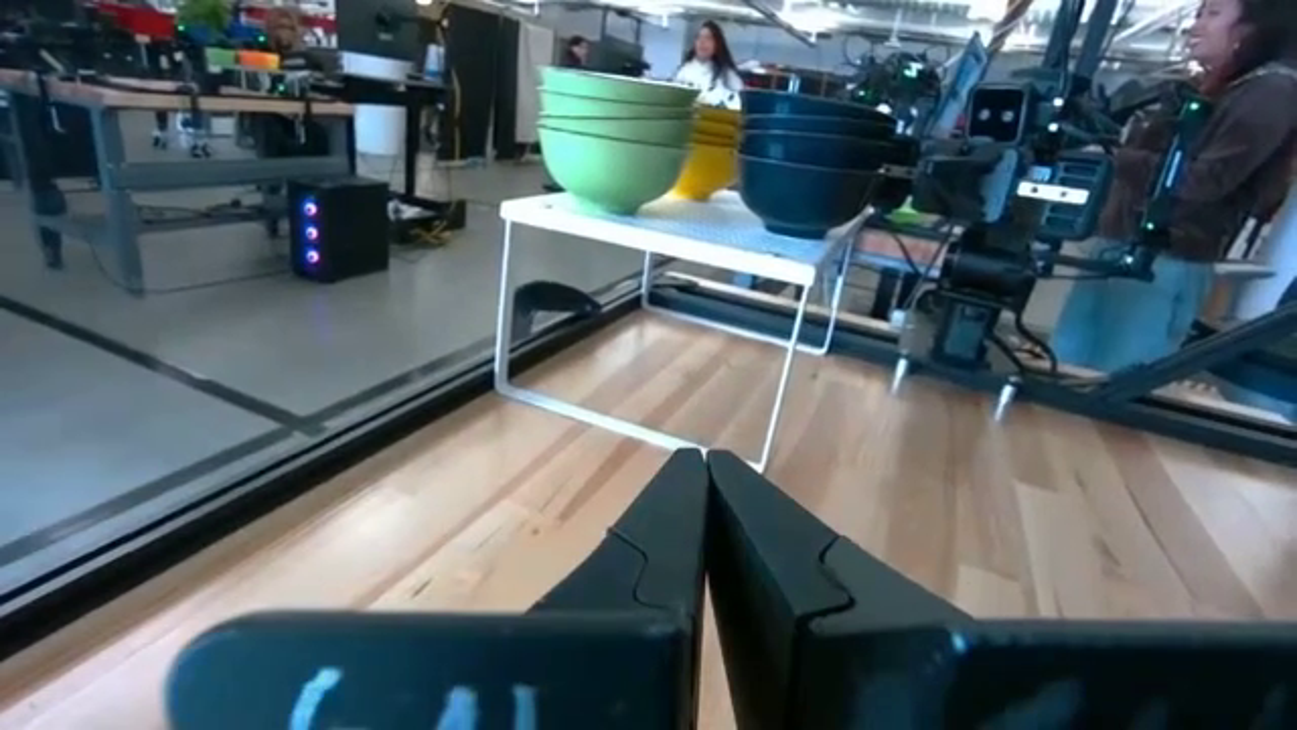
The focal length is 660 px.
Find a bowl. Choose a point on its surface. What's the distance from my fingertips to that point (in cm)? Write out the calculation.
Where the fingertips would meet: at (713, 486), depth ≈ 11.0 cm
Bowl: at (592, 161), depth ≈ 45.7 cm
Ahead = object depth − fingertip depth = 45.7 − 11.0 = 34.7 cm
Right of the fingertips ≈ -5.2 cm
Down from the fingertips ≈ -16.5 cm
Straight-line distance = √(ahead² + right² + down²) = √(34.7² + (-5.2)² + (-16.5)²) = 38.8 cm
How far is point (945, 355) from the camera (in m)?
0.71
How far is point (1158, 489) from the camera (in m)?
0.54
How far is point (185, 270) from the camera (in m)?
3.25
